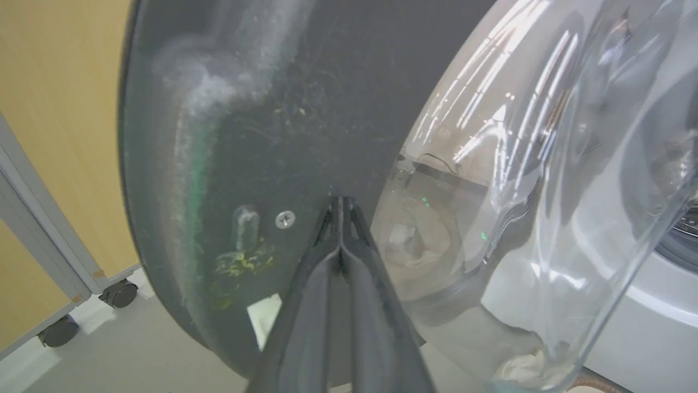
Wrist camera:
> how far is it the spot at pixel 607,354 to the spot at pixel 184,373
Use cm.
Looks like 81.8 centimeters.
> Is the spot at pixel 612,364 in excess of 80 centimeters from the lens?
nope
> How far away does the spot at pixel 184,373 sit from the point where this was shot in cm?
51.7 centimeters from the camera.
